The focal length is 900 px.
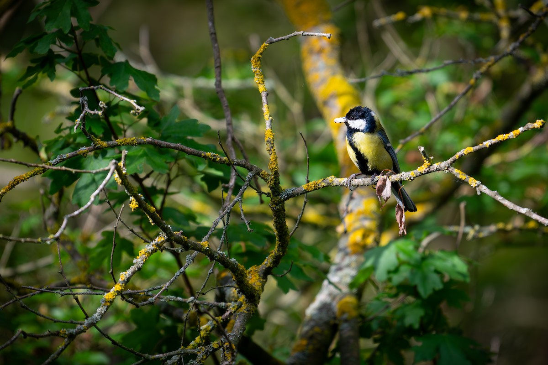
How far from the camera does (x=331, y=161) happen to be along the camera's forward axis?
10.4m

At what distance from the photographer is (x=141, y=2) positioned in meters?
21.1

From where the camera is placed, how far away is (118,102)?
16.5 feet

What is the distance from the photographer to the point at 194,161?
16.0ft

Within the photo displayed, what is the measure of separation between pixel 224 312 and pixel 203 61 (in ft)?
37.2

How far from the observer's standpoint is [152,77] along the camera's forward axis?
5211mm

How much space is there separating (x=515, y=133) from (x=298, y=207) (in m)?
7.89

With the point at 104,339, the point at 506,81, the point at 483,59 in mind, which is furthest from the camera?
the point at 506,81

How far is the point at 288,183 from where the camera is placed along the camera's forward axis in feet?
35.0

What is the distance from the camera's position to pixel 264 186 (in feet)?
33.7

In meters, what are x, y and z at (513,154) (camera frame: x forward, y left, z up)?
(10.72, -2.87, 0.34)

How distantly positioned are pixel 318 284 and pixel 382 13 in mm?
3344

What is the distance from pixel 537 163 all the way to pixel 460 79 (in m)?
2.76

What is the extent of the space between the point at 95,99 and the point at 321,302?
244 centimetres

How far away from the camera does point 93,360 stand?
292 inches

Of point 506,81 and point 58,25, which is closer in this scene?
point 58,25

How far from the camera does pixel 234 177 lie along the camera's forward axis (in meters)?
4.95

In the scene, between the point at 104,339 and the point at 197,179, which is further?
the point at 197,179

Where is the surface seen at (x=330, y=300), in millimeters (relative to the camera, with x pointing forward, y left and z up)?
(6469, -410, -855)

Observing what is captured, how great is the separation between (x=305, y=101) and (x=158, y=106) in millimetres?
8353

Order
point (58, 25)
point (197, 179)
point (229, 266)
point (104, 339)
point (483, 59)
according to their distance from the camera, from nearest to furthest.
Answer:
point (229, 266) < point (58, 25) < point (483, 59) < point (104, 339) < point (197, 179)

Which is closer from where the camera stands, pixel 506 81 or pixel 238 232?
pixel 238 232

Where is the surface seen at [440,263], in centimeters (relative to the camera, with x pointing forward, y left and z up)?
(578, -107, -52)
